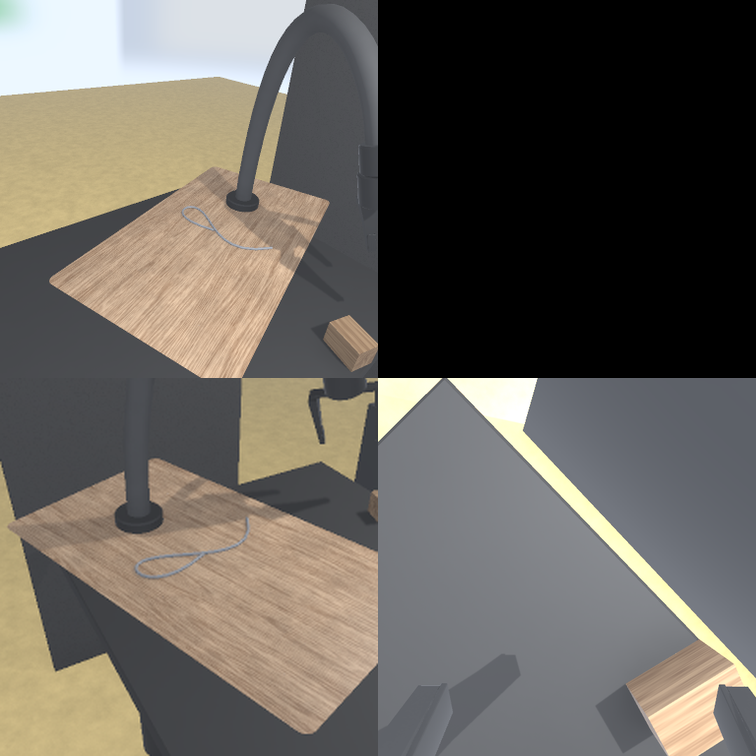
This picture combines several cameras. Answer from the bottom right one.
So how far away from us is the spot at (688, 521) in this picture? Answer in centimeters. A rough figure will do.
48 cm

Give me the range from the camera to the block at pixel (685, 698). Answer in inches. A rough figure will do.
9 in

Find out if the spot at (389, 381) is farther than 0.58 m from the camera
yes

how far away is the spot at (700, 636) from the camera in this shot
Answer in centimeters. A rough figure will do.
105 cm

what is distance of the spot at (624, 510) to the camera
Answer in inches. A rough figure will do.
28 in

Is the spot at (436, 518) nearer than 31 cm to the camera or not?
yes

